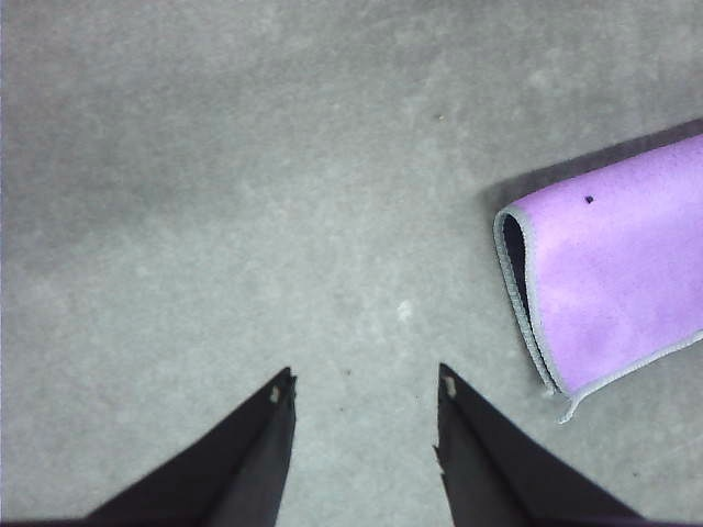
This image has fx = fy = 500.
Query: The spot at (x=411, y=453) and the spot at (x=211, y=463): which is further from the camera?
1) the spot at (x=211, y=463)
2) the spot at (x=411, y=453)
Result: 2
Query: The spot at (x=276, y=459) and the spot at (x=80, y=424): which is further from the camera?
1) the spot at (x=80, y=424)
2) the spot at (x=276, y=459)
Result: 1
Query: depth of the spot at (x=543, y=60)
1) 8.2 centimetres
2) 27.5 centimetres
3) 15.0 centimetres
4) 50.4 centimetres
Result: 2
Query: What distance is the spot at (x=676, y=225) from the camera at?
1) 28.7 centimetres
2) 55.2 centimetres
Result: 1
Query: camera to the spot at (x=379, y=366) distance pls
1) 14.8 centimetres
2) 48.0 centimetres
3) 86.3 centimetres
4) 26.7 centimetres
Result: 4
